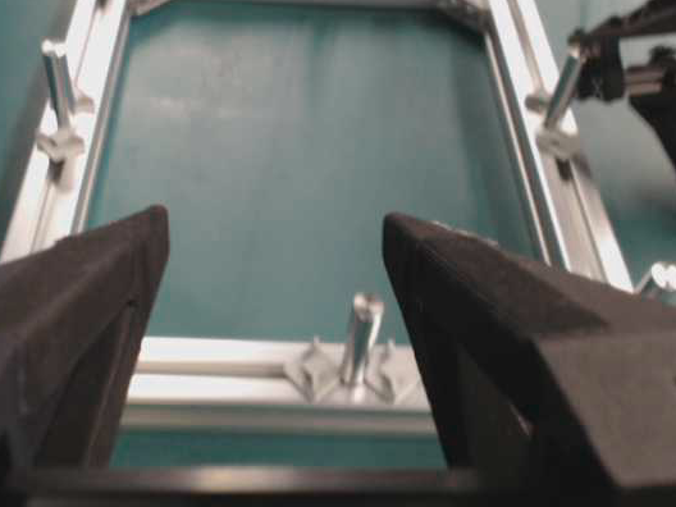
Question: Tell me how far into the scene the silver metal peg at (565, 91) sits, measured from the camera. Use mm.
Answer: 445 millimeters

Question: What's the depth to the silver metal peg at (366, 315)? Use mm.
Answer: 313 millimeters

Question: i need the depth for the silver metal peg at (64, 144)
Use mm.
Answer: 437 millimeters

